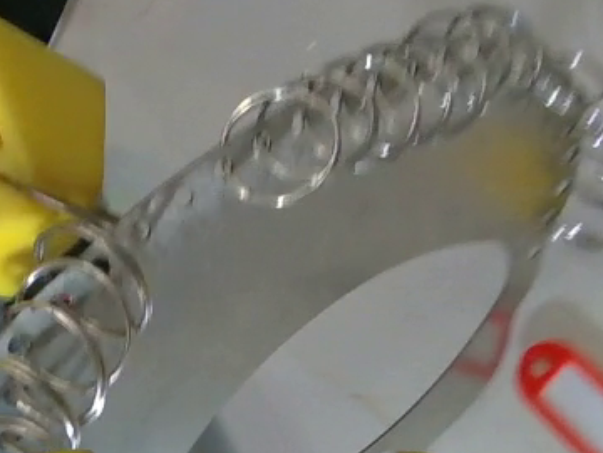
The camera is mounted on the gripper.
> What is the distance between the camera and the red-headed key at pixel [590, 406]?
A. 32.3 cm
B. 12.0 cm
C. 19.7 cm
C. 19.7 cm
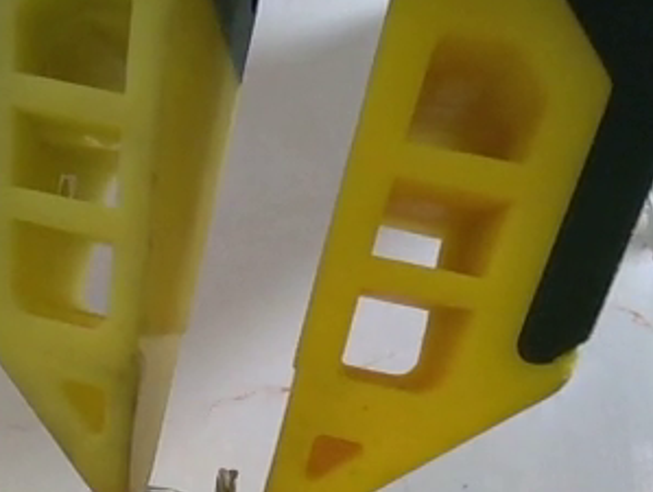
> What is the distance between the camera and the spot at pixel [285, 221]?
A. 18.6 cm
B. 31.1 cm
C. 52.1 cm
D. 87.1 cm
B. 31.1 cm
